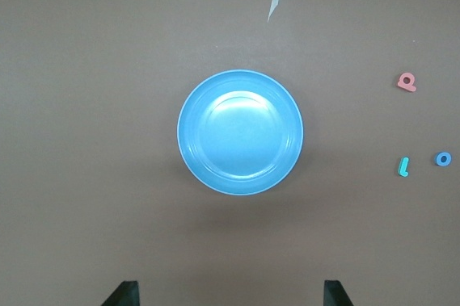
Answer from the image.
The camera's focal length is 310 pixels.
Is the blue plate at column 242, row 129 beyond where the jaws end up after a 60 centimetres advance along their pointing direction?
Answer:
Nope.
The blue plate at column 242, row 129 relative to the end effector axis, up/down, as seen from the wrist camera? Measure in cm. Say it as you would aloud.
Answer:
Ten centimetres up.
